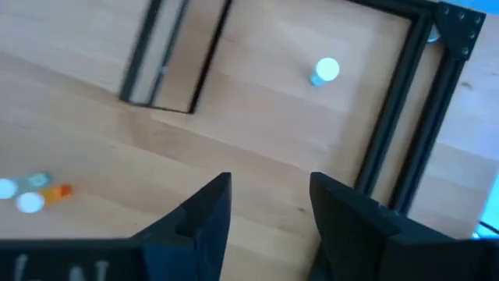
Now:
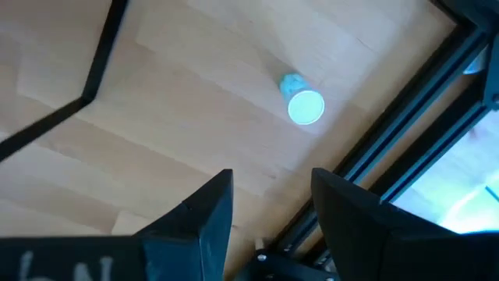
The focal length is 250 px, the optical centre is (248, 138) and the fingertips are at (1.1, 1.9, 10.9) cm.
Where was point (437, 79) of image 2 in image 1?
[412, 50]
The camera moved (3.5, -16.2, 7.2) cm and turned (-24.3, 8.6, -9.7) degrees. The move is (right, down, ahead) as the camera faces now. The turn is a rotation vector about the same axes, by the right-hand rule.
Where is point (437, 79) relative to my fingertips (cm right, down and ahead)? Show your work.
In image 1: (412, 50)
Lens distortion: small
Without the rotation = (412, 50) rotated by (24.3, -8.6, 9.7) degrees = (418, -47)
Shift in y = -47 − 79 = -126 px
Pixels from centre = -47 − 138 = -185 px
Depth = (focal length × move down − pixels from centre × move ahead) / shift = (250 × (-16.2) − (-185) × 7.2) / (-126) = (-4050 − (-1332)) / (-126) = -2718 / (-126) = 21.6 cm
Right of the camera ≈ 16.6 cm
Down from the camera ≈ -5.2 cm
From the fingertips = (right, down, depth) − fingertips = (16.6, -5.2, 21.6) − (1.1, 1.9, 10.9) = (15.5, -7.1, 10.7) cm
Would closing now pinch that exact spot? no
